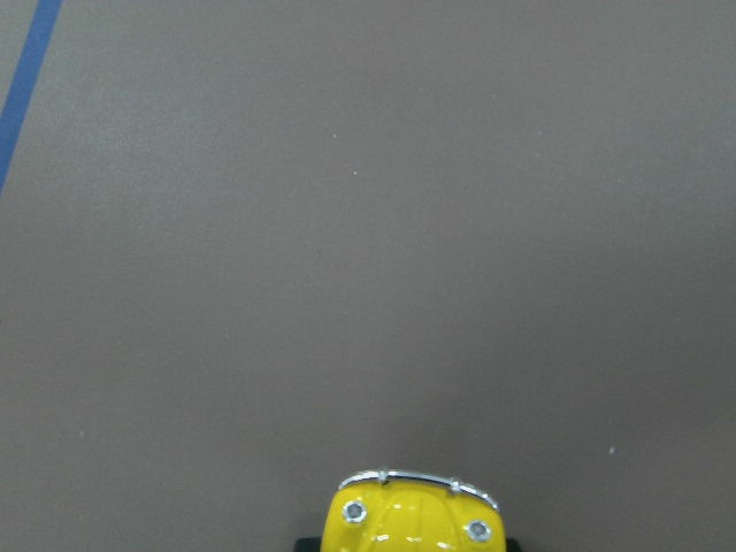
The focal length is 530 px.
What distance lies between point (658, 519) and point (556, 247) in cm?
9.7

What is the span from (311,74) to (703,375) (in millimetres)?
183

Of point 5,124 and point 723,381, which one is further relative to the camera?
point 5,124

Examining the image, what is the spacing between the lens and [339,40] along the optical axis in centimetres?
21.5

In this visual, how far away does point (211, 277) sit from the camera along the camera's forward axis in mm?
196

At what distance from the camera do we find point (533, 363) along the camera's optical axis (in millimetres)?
188

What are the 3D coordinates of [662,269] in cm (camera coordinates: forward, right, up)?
(19.4, 10.7, 0.3)

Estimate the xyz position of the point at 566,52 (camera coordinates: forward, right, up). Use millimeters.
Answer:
(212, 79, 90)

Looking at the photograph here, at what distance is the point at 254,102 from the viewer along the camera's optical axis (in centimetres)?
21.0

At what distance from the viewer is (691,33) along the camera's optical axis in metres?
0.21

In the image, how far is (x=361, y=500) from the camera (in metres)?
0.14

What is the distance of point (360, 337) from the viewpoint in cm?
19.1

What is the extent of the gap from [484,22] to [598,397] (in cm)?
15.1

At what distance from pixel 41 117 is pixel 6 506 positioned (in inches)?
5.70

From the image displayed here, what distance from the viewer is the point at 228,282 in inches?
7.71

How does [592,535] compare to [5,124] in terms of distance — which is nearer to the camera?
[592,535]

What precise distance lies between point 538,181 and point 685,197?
0.180 ft

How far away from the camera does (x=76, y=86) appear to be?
0.21 m

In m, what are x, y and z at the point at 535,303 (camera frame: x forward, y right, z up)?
(0.192, 0.060, -0.009)

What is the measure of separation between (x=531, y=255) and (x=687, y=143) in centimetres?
7.6

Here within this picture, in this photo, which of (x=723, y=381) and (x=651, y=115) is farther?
(x=651, y=115)
